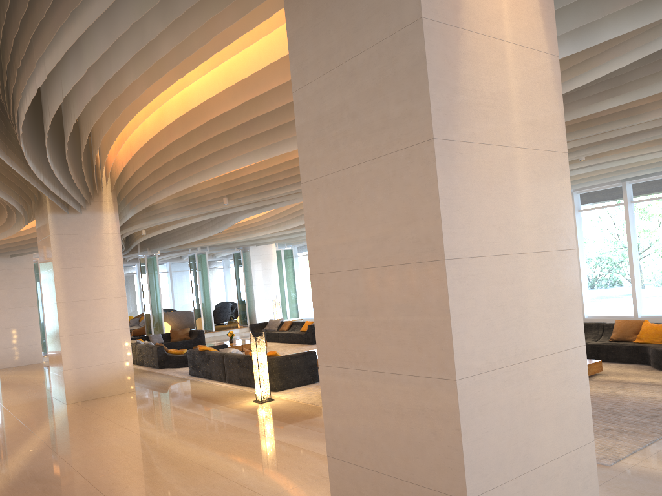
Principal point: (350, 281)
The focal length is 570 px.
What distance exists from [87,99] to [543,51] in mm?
4016

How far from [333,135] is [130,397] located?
864cm

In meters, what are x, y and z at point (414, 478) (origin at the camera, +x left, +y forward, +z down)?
(-0.36, 3.26, 1.13)

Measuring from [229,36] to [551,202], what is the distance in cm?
309

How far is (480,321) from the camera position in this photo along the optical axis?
3.09 meters

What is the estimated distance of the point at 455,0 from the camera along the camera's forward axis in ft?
10.2

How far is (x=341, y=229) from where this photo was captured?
3612 millimetres

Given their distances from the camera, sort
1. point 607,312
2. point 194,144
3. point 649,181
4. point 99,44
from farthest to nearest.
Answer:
point 607,312
point 649,181
point 194,144
point 99,44

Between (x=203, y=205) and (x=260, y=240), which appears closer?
(x=203, y=205)

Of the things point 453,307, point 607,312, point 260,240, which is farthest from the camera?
point 260,240

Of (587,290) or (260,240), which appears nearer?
(587,290)

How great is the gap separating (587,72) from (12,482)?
724 cm

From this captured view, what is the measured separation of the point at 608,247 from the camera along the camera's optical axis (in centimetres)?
1447

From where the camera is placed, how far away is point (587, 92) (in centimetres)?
665

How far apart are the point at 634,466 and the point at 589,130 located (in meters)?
4.90

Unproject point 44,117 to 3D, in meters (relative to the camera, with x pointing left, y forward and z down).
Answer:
(3.15, 5.91, -1.68)

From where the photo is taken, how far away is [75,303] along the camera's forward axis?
421 inches

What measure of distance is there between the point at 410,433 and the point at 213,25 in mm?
3474

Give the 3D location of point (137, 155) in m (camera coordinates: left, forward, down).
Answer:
(3.32, 8.92, -1.95)

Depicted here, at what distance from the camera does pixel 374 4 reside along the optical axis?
3.21 meters

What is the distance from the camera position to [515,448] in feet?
10.5

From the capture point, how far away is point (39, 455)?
709 cm

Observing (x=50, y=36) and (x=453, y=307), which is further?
(x=50, y=36)
